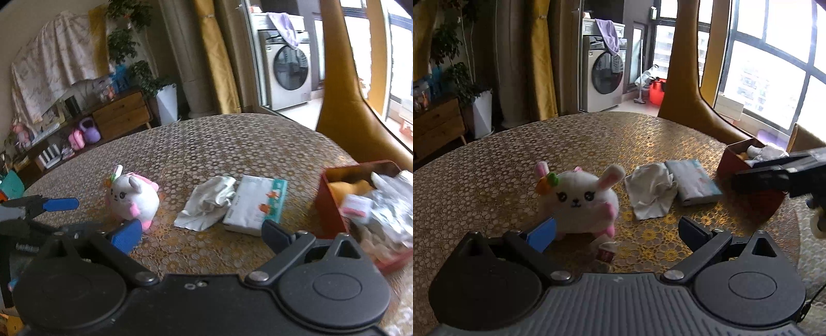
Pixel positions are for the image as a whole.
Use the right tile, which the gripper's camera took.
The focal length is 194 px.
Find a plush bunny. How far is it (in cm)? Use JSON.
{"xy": [578, 196], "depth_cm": 22.6}
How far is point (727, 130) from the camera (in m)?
0.742
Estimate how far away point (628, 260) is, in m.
0.244
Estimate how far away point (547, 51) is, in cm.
125.7
